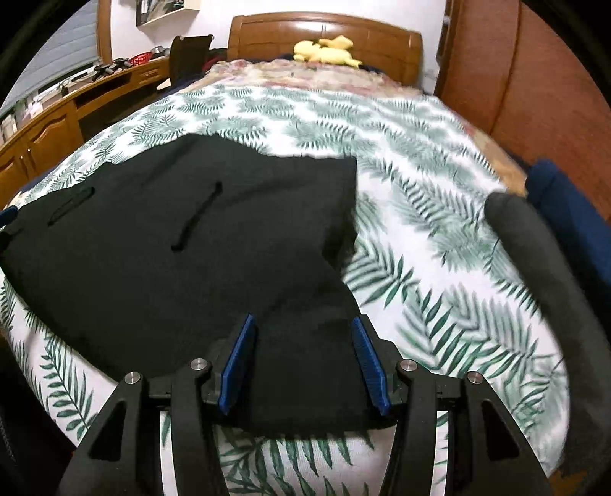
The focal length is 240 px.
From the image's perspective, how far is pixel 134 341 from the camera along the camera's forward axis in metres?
0.125

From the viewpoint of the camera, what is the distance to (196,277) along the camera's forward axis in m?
0.161

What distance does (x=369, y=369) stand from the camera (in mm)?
83

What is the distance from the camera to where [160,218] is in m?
0.201

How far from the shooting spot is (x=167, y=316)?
0.462 feet

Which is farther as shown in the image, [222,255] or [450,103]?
[450,103]

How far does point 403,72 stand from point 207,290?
1906mm

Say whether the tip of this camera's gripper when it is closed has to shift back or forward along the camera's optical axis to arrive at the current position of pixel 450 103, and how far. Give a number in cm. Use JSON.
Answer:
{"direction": "forward", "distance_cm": 91.2}

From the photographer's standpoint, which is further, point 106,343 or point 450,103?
point 450,103

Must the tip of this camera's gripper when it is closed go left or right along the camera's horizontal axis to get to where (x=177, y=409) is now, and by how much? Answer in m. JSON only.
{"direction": "left", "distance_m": 0.038}

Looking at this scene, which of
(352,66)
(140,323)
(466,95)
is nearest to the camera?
(140,323)

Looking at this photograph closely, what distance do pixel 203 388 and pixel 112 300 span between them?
0.141 meters

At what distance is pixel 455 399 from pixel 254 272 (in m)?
0.141

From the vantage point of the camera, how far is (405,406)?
59 mm

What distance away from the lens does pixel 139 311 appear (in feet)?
0.458

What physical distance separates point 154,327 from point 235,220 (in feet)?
0.367

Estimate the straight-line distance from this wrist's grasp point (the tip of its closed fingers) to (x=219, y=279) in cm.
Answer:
7.1

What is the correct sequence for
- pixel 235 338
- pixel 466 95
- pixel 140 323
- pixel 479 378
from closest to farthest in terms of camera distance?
pixel 479 378
pixel 235 338
pixel 140 323
pixel 466 95

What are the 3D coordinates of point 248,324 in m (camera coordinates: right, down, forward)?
(-0.025, 0.029, 0.105)

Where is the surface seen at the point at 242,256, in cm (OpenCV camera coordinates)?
(-4.5, -0.3, 17.2)

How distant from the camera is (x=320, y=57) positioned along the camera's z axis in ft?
3.826

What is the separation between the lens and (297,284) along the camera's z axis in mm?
159

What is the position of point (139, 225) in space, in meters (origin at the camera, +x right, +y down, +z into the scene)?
(-0.162, -0.034, 0.195)

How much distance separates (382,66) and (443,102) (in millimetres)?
499

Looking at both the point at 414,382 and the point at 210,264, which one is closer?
the point at 414,382

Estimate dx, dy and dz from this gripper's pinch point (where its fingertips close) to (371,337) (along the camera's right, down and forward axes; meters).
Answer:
(0.028, -0.004, -0.036)

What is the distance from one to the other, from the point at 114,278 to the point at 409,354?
0.254 meters
